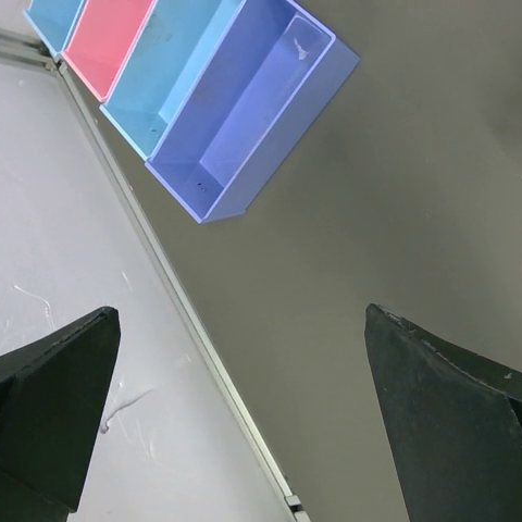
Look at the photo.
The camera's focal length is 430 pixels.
Prompt: Which way is the end blue bin at (278, 65) from the fingertips, left or right, and how far?
(a) 1.3 inches to the right (b) 1.3 inches to the left
Response: (a) 1.3 inches to the right

Prompt: Which way is the pink bin at (109, 26) from the fingertips, left or right, and how far?
(a) 5.1 inches to the left (b) 5.1 inches to the right
Response: (a) 5.1 inches to the left

Prompt: Which way is the light blue bin at (182, 35) from the fingertips, left or right, and how far?
(a) 2.1 inches to the right (b) 2.1 inches to the left
Response: (b) 2.1 inches to the left

